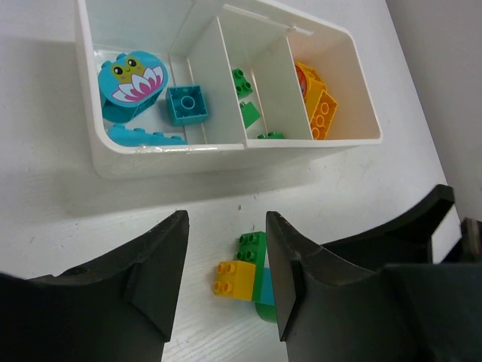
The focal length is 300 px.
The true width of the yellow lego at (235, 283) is 3.4 cm.
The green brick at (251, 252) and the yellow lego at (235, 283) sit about 3.4 cm from each other.
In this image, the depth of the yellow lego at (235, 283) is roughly 24.9 cm.
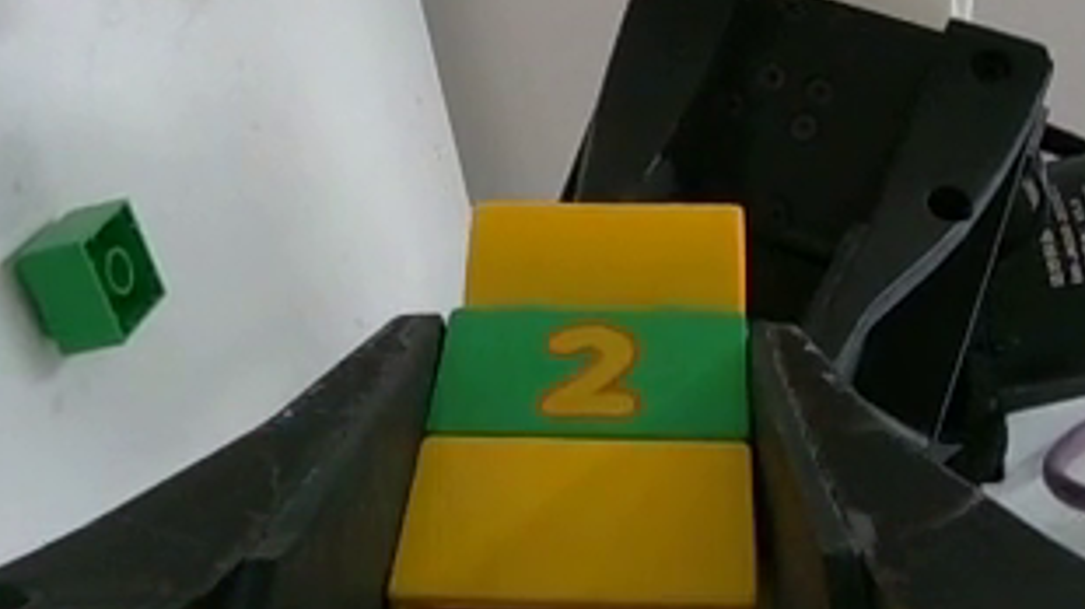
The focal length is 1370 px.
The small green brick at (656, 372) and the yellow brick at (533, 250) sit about 2.4 cm from each other.
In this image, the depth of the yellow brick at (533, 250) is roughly 15.6 cm.
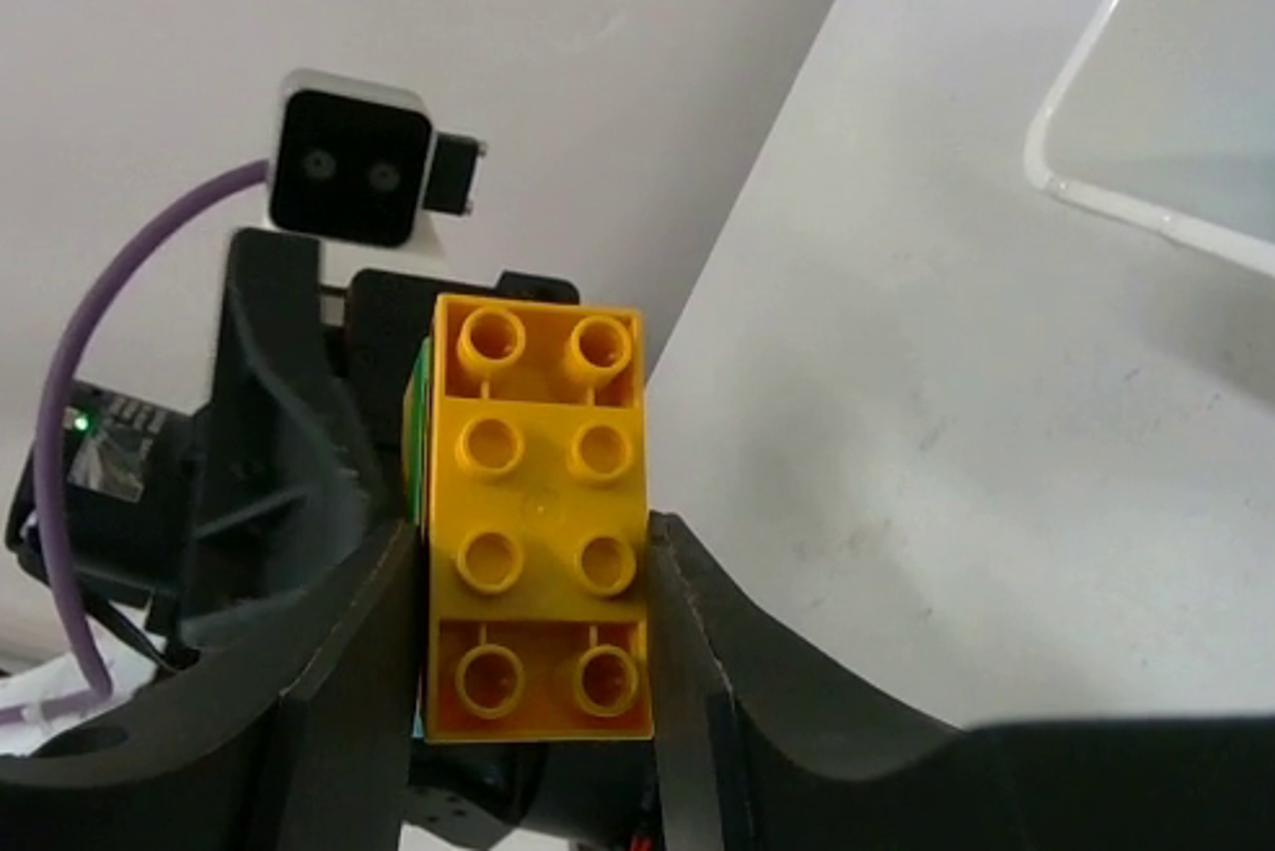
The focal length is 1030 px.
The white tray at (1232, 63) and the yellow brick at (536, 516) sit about 18.0 cm from each other.
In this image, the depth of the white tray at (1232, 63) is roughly 21.1 cm.
